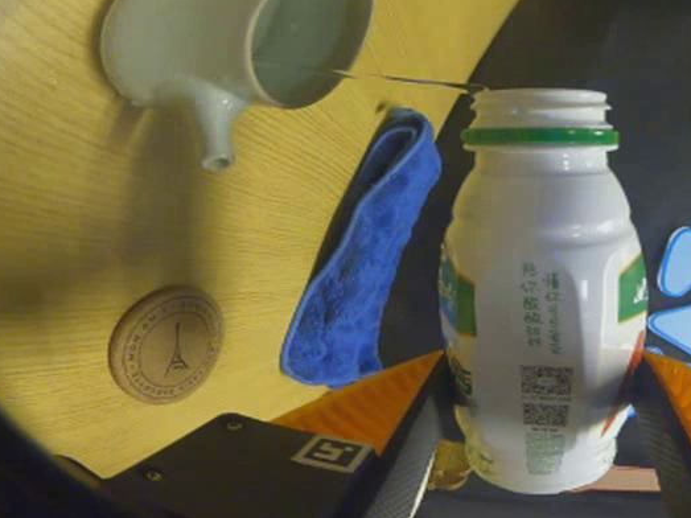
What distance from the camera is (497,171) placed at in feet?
0.29

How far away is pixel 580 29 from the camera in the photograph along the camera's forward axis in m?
0.39

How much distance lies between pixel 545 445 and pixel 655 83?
1.728 feet

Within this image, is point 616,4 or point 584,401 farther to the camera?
point 616,4

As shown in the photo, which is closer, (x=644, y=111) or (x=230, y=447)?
(x=230, y=447)

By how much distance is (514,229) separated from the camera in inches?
3.27

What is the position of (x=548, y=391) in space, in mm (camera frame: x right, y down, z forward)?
(49, 41, 89)

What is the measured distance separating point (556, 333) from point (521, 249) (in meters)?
0.03

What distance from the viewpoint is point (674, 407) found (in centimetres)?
6.7

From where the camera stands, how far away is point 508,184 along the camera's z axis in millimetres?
86

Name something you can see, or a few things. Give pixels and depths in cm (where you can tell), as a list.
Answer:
- coaster [165, 346]
- bottle [543, 288]: 8.1 cm
- teapot [222, 44]

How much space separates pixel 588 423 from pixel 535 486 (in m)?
0.04

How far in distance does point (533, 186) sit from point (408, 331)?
17.95 inches

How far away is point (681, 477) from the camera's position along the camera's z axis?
0.166 feet

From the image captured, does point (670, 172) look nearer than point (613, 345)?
No

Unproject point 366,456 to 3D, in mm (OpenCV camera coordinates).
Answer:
(0, 46, 73)

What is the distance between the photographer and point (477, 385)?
10.3 centimetres

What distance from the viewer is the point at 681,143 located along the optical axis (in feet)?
1.14
